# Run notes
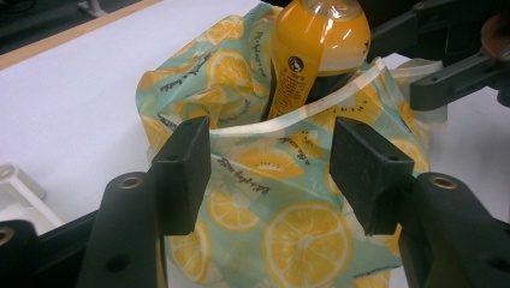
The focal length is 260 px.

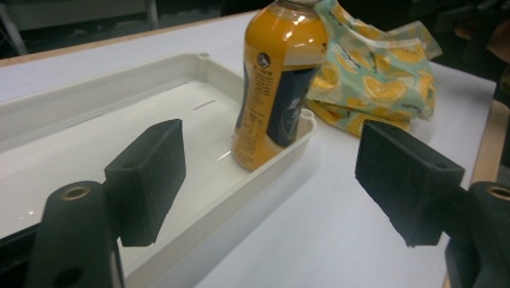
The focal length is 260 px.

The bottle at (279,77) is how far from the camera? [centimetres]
Approx. 18.1cm

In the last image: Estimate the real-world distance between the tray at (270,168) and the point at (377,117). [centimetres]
Approx. 17.0cm

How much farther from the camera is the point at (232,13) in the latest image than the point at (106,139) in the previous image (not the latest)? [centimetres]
132.7cm

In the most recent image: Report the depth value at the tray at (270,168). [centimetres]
Approx. 21.7cm

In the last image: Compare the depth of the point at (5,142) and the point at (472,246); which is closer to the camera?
The point at (472,246)

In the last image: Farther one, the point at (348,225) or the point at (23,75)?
The point at (23,75)

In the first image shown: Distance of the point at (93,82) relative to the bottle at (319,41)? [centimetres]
Approx. 26.5cm

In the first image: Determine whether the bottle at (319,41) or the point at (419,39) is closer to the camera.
The bottle at (319,41)

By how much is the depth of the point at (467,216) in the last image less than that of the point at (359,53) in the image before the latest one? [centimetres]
8.3cm

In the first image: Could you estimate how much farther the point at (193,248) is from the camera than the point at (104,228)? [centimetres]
Approx. 8.9cm

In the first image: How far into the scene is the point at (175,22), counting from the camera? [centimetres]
Approx. 38.5cm

